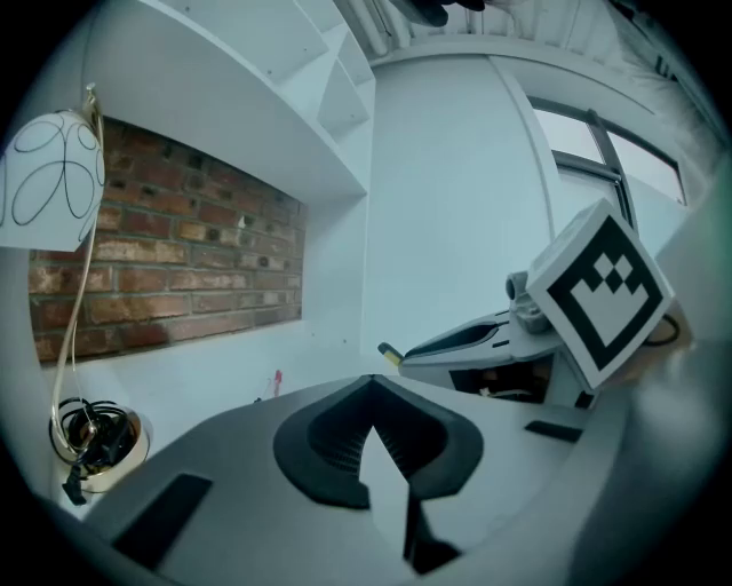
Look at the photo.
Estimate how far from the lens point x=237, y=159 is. 294 mm
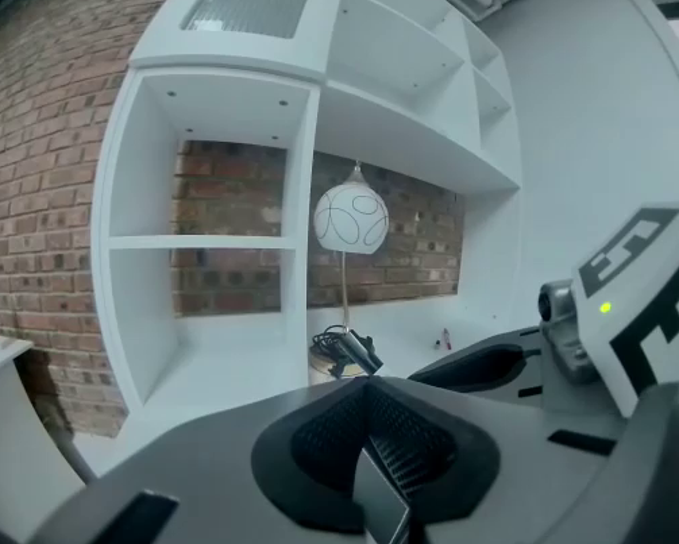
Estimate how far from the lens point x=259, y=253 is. 549 mm
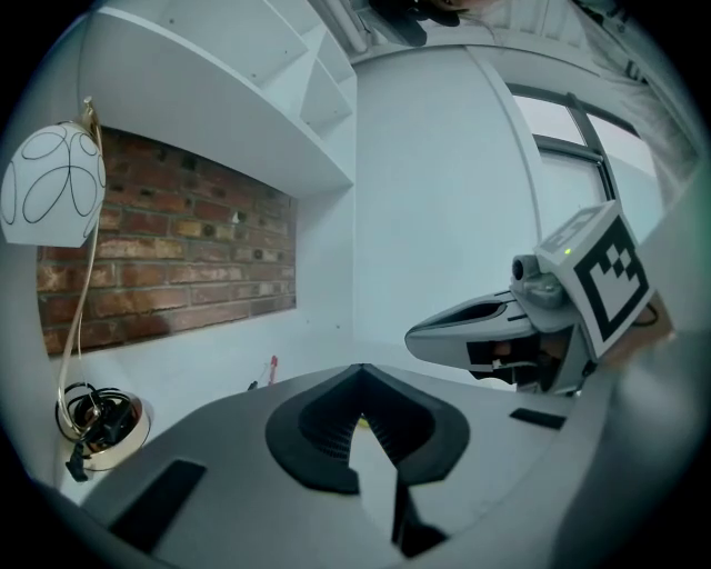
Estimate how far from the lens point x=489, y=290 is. 389 mm
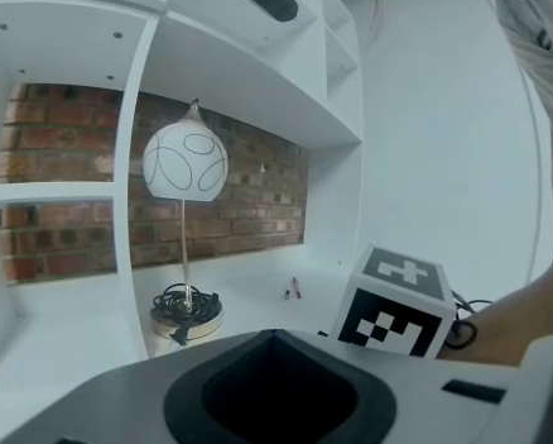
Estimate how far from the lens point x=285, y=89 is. 388 mm
